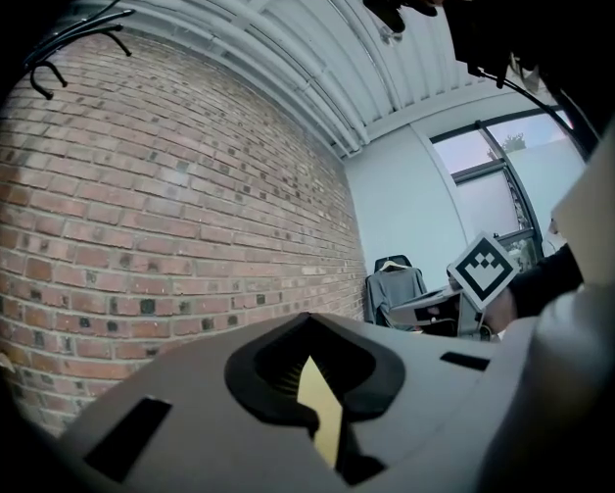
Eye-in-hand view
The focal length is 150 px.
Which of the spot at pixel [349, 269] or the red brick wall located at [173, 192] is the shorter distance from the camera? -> The red brick wall located at [173, 192].
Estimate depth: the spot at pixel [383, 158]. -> Approximately 1.61 m.
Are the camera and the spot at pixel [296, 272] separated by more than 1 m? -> No.
